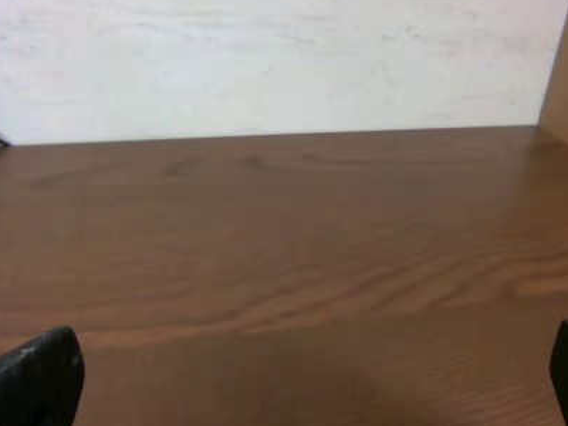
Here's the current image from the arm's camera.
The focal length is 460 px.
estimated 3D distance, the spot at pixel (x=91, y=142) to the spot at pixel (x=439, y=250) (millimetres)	440
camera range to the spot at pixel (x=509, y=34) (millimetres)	614
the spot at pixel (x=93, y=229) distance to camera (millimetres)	429
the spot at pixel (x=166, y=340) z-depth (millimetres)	320
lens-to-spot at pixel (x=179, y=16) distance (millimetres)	532
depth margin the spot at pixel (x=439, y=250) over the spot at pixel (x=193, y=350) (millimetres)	105
